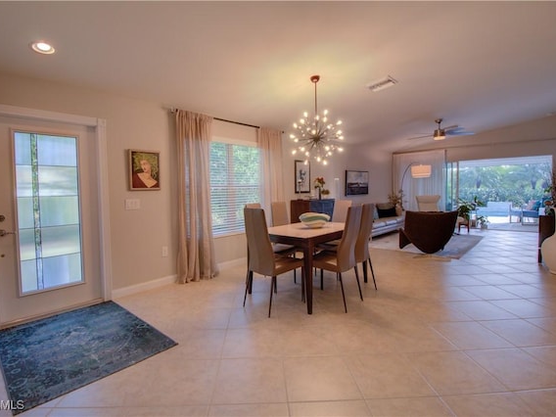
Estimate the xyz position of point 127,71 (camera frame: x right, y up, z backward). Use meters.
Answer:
(-1.49, 1.36, -2.80)

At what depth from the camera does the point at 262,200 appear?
4994 millimetres

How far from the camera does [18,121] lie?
8.81ft

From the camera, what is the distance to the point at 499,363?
204 cm

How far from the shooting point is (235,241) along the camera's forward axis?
15.6 ft

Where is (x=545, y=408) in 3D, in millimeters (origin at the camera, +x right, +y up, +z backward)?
(1481, -1109, -1631)

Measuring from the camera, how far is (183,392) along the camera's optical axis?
1782mm

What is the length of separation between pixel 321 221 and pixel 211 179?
182cm

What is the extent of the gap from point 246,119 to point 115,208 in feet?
7.73

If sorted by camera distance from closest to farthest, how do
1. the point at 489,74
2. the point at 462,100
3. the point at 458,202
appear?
1. the point at 489,74
2. the point at 462,100
3. the point at 458,202

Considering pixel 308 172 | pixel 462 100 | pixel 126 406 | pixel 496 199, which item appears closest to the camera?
pixel 126 406

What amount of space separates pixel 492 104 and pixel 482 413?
5655 millimetres

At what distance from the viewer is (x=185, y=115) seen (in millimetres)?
3821

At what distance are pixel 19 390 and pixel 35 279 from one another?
1.40 m

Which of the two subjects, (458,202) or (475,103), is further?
(458,202)

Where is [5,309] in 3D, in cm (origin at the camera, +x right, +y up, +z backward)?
(-260, -97, -266)

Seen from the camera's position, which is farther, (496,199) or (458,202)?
(496,199)

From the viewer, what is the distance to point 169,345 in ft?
7.60

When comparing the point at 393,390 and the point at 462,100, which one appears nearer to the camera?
the point at 393,390

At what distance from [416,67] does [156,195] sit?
357cm

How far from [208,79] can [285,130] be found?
2408 millimetres

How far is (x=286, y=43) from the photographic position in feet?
8.59

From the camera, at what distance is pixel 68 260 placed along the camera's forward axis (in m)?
3.05
